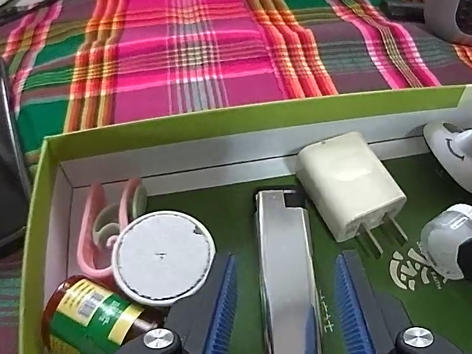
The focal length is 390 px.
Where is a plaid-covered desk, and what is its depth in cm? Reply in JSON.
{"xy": [220, 35], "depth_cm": 24.5}
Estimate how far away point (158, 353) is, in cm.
7.3
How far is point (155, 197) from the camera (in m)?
0.169
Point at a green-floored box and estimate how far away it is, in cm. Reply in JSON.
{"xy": [220, 124], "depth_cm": 16.3}
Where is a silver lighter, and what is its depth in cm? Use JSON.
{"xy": [290, 290], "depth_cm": 13.5}
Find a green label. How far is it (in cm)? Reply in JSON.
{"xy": [92, 318], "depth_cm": 10.1}
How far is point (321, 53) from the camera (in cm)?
25.0
